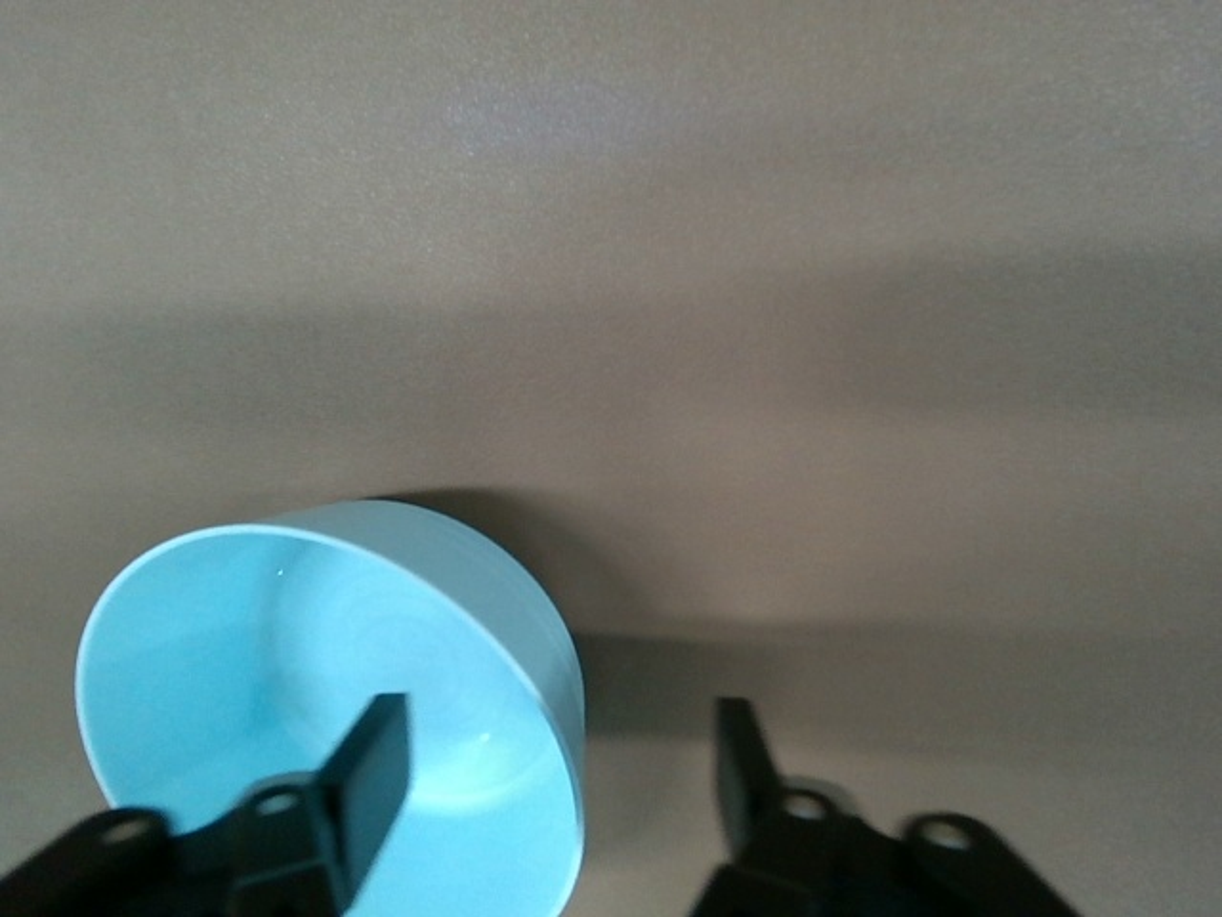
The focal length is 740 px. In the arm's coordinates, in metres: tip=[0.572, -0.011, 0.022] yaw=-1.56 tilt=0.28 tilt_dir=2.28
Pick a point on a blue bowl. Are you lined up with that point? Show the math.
Blue bowl: at (249, 648)
Spot straight below the gripper: (583, 691)
Offset right in the image ≈ -0.093 m
Offset up in the image ≈ 0.001 m
Image right, in the arm's axes = (cos(yaw), sin(yaw)) = (cos(-1.56), sin(-1.56)) = (0.011, -1.000)
Image up, in the arm's axes = (-sin(yaw), cos(yaw)) = (1.000, 0.011)
Move = offset right × image right + offset up × image up = -0.093 × (0.011, -1.000) + 0.001 × (1.000, 0.011) = (0.000, 0.093) m
Goal = tip + move = (0.572, -0.011) + (0.000, 0.093) = (0.572, 0.082) m
Distance to move = √(0.000² + 0.093²) = 0.093 m
Lined up (within 0.02 m)? 0.093 ≥ 0.02, so no
